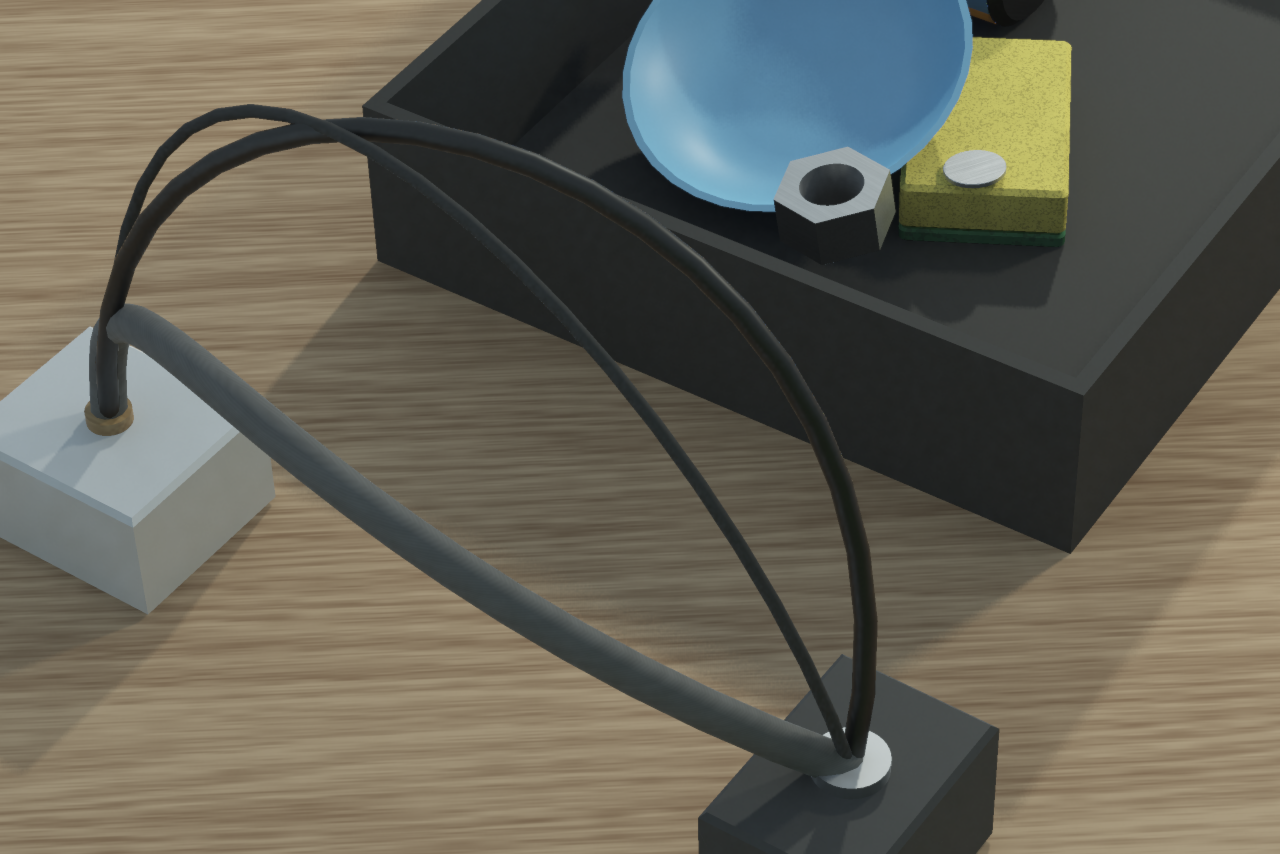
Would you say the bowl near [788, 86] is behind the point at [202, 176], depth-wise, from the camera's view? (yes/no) yes
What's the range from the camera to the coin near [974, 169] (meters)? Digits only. 1.33
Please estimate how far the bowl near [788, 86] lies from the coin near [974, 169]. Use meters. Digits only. 0.09
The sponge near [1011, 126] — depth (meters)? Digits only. 1.35
